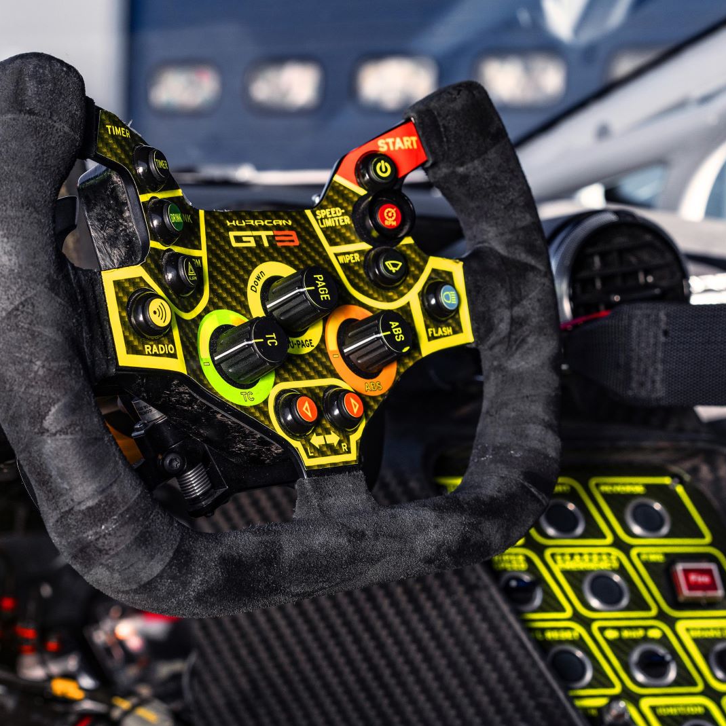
The tc rotary knob located at (249, 350) width? Reply in plain English.

The tc rotary knob located at (249, 350) is approximately 2.7 cm in width.

the air vent located at (615, 263) how wide
Reply in plain English.

Edge to edge, the air vent located at (615, 263) spans 9.3 cm.

Could you estimate how far the racing steering wheel located at (251, 343) is from the camera? Reply in plain English.

The camera is separated from the racing steering wheel located at (251, 343) by 66.2 cm.

Which is at a greater distance from the camera, the tc rotary knob located at (249, 350) or the air vent located at (615, 263)? Reply in plain English.

Depth comparison of the tc rotary knob located at (249, 350) and the air vent located at (615, 263): the farther is the air vent.

